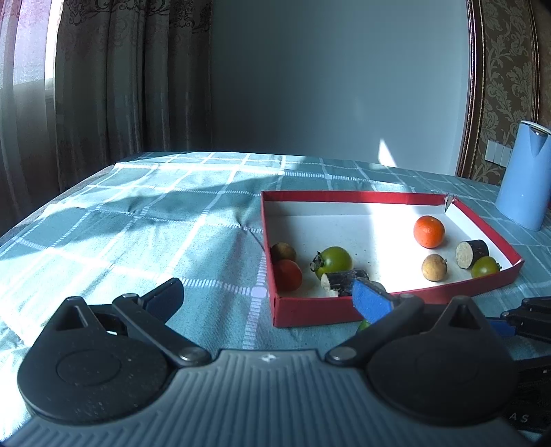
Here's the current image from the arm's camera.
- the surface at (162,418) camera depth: 37mm
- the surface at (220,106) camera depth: 1237mm
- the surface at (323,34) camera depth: 928mm
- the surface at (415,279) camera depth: 231mm
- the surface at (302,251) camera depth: 273mm
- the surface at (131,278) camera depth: 218mm
